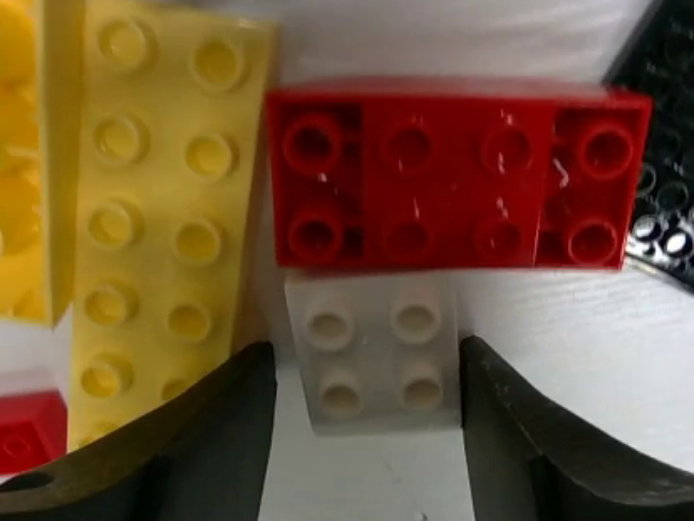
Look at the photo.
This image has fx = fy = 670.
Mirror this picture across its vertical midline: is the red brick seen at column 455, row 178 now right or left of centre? left
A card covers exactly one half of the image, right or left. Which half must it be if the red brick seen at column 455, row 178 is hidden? right
